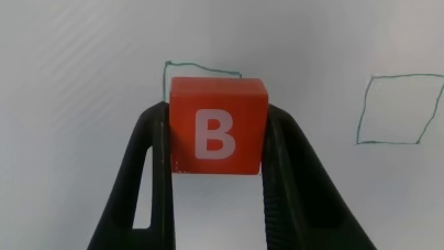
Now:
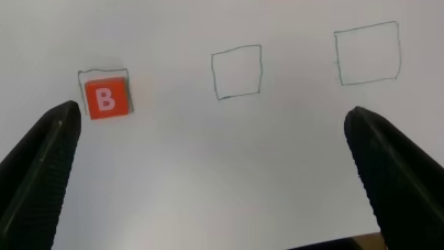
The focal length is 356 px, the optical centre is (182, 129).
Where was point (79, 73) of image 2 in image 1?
[167, 64]
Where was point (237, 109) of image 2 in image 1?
[379, 161]
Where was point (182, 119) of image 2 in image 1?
hidden
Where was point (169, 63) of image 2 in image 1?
[306, 77]
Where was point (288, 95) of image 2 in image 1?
out of view
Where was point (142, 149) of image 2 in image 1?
[228, 190]
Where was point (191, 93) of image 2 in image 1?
[323, 126]
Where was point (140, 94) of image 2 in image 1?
hidden
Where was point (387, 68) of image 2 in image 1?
out of view
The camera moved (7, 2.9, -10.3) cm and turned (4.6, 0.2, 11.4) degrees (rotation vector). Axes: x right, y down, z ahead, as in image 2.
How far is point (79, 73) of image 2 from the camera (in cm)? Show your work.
Same point in image 1: (167, 64)
Lens distortion: small
Without the rotation = (167, 64) rotated by (-4.6, -0.2, -11.4) degrees = (156, 97)
Parallax in x = 156 - 79 = 77 px
Pixels from centre = 156 - 182 = -26 px
Depth = (focal length × move right - pixels from centre × move ahead) / parallax = (356 × 7 - (-26) × (-10.3)) / 77 = (2492 - 267.8) / 77 = 2224.2 / 77 = 28.9 cm
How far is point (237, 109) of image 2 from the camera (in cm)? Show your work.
Same point in image 1: (379, 161)
Lens distortion: small
Without the rotation = (379, 161) rotated by (-4.6, -0.2, -11.4) degrees = (384, 150)
Parallax in x = 384 - 237 = 147 px
Pixels from centre = 384 - 182 = 202 px
Depth = (focal length × move right - pixels from centre × move ahead) / parallax = (356 × 7 - 202 × (-10.3)) / 147 = (2492 - (-2080.6)) / 147 = 4572.6 / 147 = 31.1 cm
